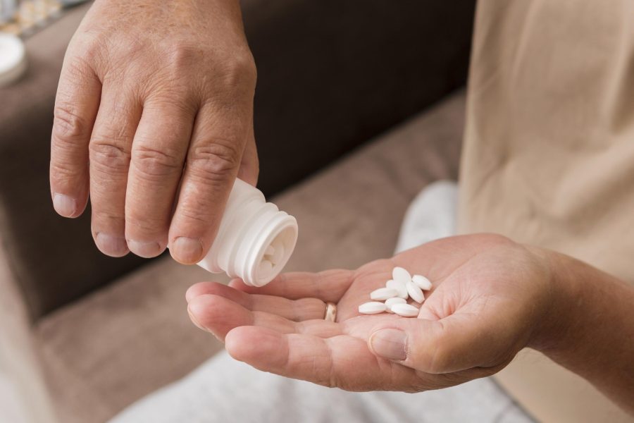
(1) Determine whether the white plastic pill bottle at column 251, row 238 is narrower than 0.066 m. True or false?
Solution: true
(2) Let me know the depth of the white plastic pill bottle at column 251, row 238. Roughly is fine.
Solution: 0.49 m
